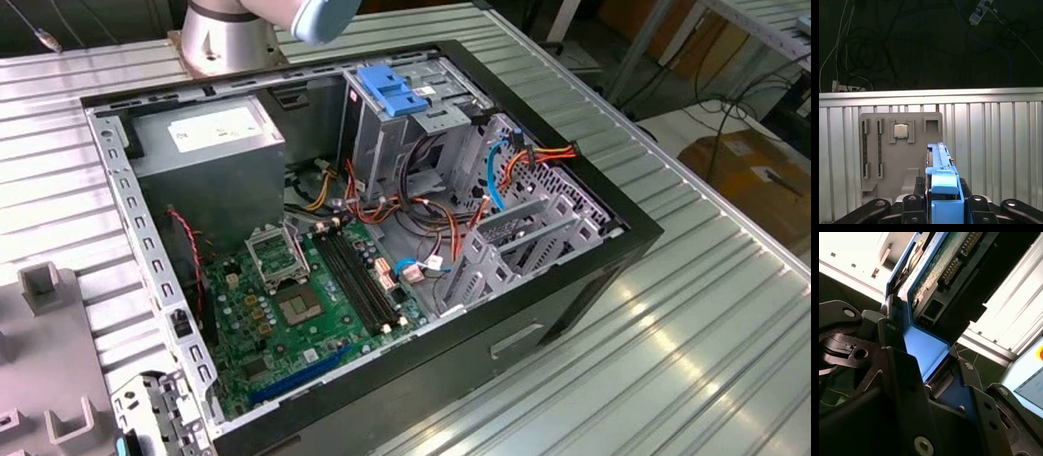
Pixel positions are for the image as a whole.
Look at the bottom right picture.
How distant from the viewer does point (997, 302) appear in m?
0.506

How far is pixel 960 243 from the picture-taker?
12.1cm

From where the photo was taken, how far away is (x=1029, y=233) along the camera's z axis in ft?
0.359

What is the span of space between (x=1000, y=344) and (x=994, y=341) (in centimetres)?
1.6

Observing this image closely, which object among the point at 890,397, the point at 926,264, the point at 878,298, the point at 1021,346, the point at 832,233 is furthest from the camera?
the point at 1021,346

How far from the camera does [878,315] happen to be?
129mm

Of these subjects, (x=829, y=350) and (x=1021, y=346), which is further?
(x=1021, y=346)

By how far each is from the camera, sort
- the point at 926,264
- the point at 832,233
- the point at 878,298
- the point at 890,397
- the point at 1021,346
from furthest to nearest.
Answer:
the point at 1021,346, the point at 878,298, the point at 832,233, the point at 926,264, the point at 890,397

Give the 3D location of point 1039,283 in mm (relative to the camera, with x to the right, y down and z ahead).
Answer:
(196, -111, 495)

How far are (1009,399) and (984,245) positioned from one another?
0.070 meters

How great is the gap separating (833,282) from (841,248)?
36.98 inches

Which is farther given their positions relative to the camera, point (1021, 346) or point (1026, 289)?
point (1021, 346)

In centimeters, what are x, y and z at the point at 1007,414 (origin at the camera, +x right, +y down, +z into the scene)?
(3.3, 3.1, 11.8)

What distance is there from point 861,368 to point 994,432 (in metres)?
0.060

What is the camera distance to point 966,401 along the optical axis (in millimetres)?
105

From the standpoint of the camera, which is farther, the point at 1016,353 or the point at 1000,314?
the point at 1016,353

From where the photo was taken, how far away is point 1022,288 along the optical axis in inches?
19.56

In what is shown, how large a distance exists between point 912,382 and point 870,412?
0.018 m

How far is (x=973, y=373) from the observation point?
0.128m

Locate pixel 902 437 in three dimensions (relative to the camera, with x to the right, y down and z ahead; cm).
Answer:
(-0.7, 2.4, 6.6)

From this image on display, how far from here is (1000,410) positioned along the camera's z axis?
0.395 feet

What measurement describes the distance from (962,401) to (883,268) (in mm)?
380

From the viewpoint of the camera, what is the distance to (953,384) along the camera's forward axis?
12.1cm
